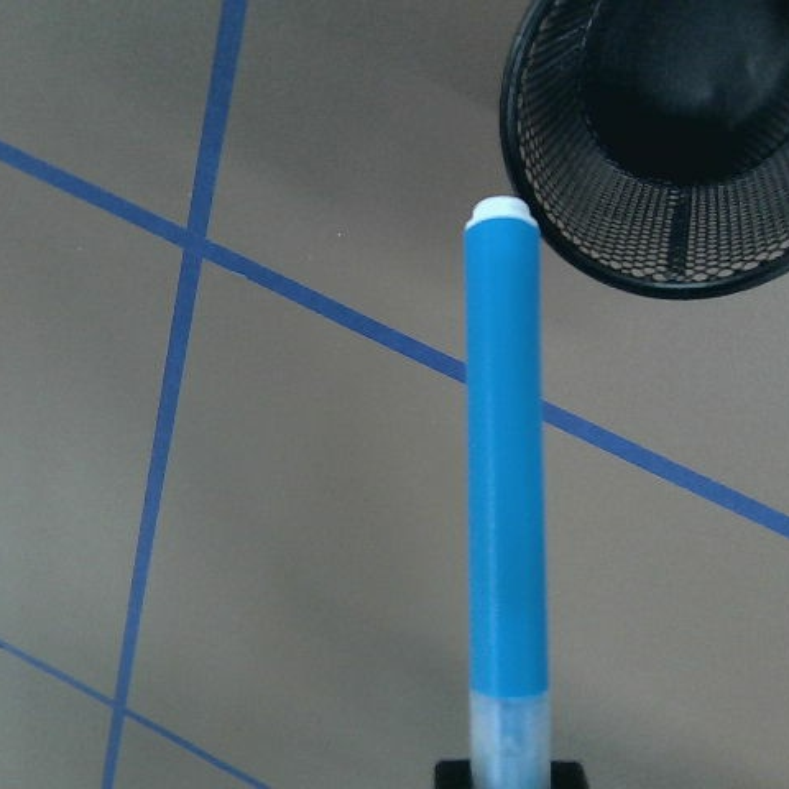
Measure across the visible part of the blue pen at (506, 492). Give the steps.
Real span ≈ 1.3 cm
Endpoints: (471, 493), (543, 492)
Span in pixels = √((543 - 471)² + (493 - 492)²) = 72 px
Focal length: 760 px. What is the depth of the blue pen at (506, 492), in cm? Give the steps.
Depth = focal length × real span / span in pixels = 760 × 1.3 / 72 = 13.7 cm
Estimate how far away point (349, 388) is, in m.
0.367
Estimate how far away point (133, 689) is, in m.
0.559
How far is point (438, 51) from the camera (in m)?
0.281
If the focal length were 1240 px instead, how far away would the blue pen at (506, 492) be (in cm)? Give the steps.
Depth = focal length × real span / span in pixels = 1240 × 1.3 / 72 = 22.4 cm
